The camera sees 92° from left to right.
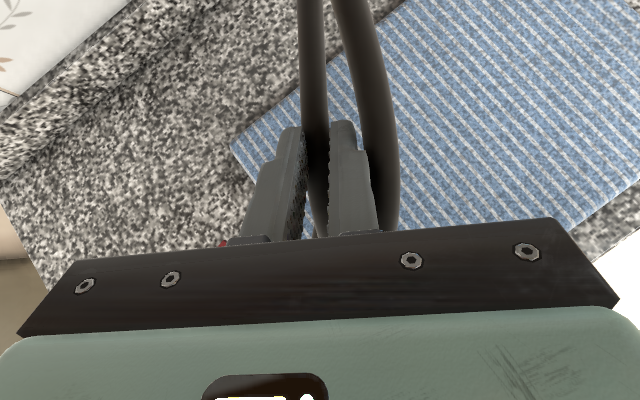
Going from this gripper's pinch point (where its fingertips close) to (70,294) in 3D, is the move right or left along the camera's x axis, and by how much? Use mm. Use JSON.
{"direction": "left", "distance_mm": 55}

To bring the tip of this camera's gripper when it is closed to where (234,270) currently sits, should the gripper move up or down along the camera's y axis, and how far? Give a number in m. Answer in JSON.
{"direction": "down", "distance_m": 0.043}

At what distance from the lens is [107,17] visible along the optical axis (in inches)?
15.51

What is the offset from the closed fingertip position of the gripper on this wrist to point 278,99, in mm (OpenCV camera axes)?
(-57, -111, 278)

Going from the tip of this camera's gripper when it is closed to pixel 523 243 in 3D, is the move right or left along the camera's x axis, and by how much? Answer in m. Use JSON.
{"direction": "right", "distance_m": 0.039}

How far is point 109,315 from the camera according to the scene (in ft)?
0.202

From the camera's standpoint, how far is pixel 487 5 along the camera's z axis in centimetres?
37.6

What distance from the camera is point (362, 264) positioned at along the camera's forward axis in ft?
0.200

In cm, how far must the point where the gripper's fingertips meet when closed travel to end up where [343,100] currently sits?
26.0

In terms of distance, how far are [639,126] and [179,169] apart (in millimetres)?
561

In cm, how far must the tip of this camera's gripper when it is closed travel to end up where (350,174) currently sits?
4.9

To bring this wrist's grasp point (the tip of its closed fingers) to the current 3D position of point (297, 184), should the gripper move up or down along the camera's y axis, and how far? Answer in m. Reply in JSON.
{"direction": "down", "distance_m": 0.022}

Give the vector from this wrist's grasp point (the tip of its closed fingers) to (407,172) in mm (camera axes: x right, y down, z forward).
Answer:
(105, -5, 219)

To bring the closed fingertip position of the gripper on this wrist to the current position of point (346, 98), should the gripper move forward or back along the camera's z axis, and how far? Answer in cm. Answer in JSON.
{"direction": "forward", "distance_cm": 23.9}

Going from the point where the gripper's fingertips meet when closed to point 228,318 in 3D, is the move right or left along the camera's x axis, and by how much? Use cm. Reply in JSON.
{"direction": "left", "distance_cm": 1.7}

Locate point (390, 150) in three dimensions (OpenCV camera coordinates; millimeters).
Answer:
(27, -19, 119)

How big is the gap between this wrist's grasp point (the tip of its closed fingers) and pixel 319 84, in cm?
2.8

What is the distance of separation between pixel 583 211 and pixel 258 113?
40.8 centimetres

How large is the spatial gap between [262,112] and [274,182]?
34.6 centimetres

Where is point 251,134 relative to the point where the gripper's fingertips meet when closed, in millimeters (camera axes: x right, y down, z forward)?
(-89, -57, 252)
